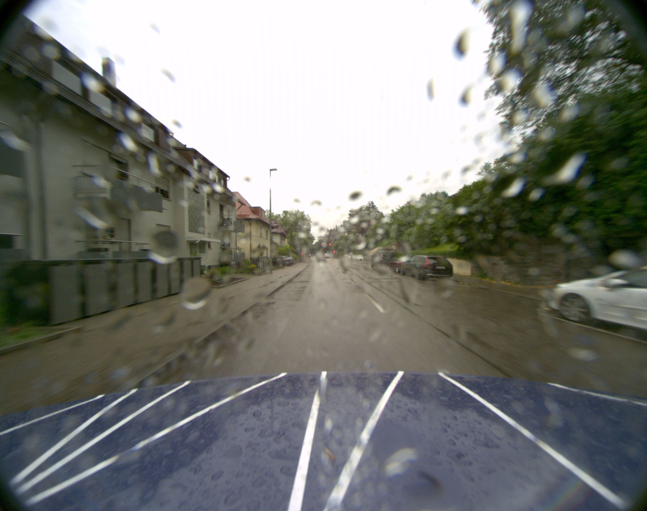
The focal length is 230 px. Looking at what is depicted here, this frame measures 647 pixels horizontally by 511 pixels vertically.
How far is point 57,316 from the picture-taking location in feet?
15.5

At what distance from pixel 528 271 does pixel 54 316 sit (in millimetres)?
17878

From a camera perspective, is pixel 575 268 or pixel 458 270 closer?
pixel 575 268

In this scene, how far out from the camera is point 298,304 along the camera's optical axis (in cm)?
787

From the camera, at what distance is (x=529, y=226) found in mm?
10931

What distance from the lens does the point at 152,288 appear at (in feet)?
23.8

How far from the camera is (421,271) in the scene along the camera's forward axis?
1322cm

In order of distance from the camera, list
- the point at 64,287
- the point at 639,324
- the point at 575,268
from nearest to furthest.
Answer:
1. the point at 639,324
2. the point at 64,287
3. the point at 575,268

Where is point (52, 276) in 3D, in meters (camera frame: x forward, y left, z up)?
(4.65, 5.57, -0.37)

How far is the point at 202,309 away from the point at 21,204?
6.55 m

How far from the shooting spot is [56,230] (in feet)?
26.3

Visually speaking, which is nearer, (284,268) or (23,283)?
(23,283)

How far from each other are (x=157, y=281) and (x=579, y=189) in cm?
1544

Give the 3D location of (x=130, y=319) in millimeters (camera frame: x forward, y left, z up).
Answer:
(5892, 5042, -1580)

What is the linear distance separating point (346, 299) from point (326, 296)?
86 cm

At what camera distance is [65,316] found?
15.9 ft

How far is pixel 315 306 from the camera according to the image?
7.53m

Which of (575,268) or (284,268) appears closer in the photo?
(575,268)

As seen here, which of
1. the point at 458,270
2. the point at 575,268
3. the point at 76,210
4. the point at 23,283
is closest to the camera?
the point at 23,283

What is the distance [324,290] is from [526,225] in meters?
10.2

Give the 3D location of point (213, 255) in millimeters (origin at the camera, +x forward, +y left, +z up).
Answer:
(18616, 9164, 232)

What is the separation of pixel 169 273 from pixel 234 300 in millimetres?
2412

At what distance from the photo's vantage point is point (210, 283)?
11836 millimetres
